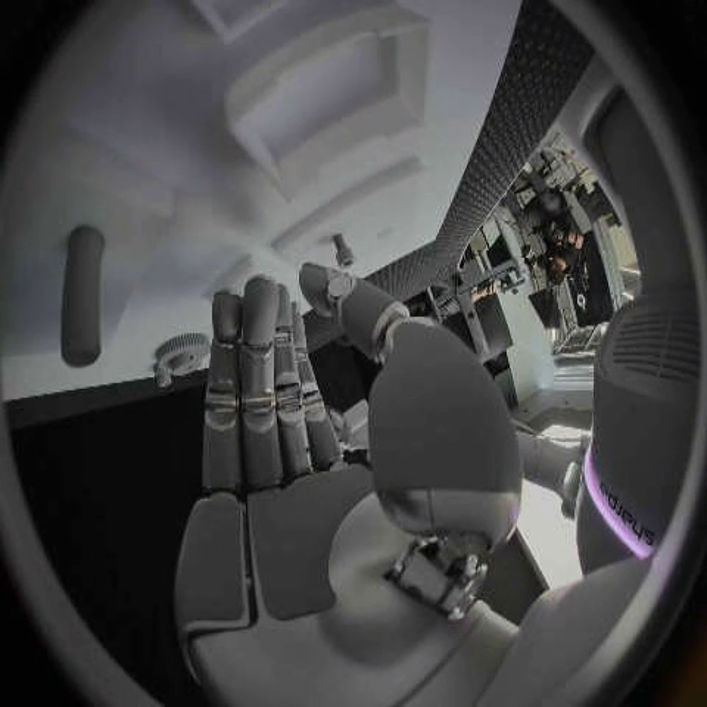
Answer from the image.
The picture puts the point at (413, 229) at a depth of 19 centimeters.
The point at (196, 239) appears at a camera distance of 8 centimeters.
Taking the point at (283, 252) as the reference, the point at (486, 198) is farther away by 5 centimeters.
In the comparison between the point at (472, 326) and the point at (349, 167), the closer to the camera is the point at (349, 167).
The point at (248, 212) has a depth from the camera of 9 centimeters.
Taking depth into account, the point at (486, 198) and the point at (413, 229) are 12 centimeters apart.
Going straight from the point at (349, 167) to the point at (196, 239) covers 9 centimeters.
